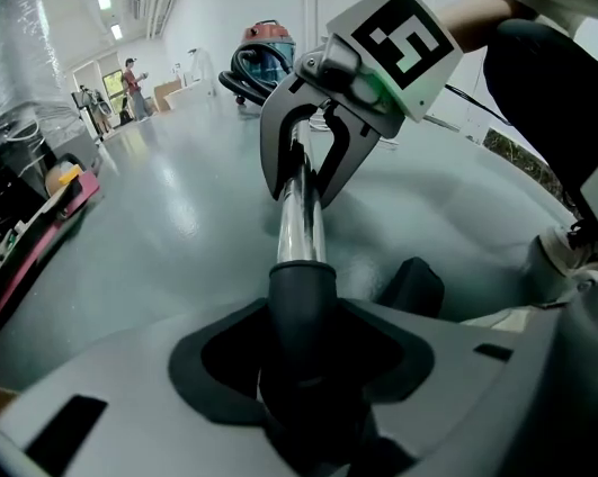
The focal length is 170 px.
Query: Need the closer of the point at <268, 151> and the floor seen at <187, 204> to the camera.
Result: The closer one is the point at <268, 151>.
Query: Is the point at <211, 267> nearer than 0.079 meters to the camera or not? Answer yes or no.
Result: no
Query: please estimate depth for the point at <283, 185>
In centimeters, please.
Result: It's 16.0 centimeters away.
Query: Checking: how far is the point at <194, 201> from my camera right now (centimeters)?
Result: The depth is 25.4 centimeters.
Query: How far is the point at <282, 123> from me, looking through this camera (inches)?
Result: The depth is 4.9 inches.
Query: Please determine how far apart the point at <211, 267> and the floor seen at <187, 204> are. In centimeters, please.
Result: About 14.1 centimeters apart.
